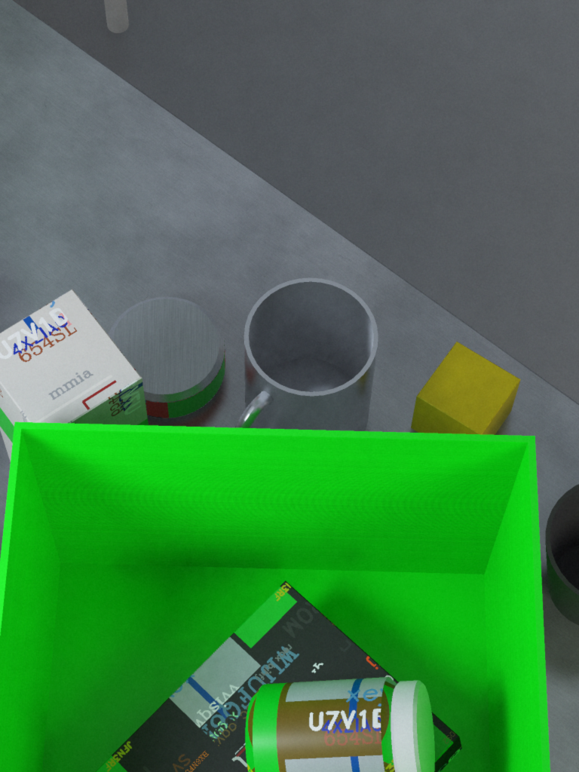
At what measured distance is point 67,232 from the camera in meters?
1.31

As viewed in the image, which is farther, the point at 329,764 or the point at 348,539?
the point at 348,539

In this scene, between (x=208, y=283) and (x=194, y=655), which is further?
(x=208, y=283)

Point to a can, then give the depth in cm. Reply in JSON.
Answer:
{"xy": [173, 353], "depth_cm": 122.3}

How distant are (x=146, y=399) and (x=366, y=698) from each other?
30.9 cm

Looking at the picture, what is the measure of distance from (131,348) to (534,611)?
15.68 inches

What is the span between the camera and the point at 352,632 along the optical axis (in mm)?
1166

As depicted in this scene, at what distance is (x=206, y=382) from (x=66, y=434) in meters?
0.23

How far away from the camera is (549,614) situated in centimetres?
117.7

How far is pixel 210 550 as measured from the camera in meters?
1.16

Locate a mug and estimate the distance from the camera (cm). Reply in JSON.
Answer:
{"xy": [309, 356], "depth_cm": 125.6}

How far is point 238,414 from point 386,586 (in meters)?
0.17

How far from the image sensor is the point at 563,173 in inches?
84.10

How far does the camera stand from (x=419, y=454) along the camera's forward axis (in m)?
1.01

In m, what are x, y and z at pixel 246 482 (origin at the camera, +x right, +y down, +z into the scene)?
(-0.026, 0.059, 1.053)

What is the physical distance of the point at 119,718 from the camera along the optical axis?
3.730 ft

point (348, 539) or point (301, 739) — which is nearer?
point (301, 739)

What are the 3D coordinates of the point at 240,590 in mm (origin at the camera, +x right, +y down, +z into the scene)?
(-34, 140, 1178)

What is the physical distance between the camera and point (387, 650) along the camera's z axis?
1.16 m
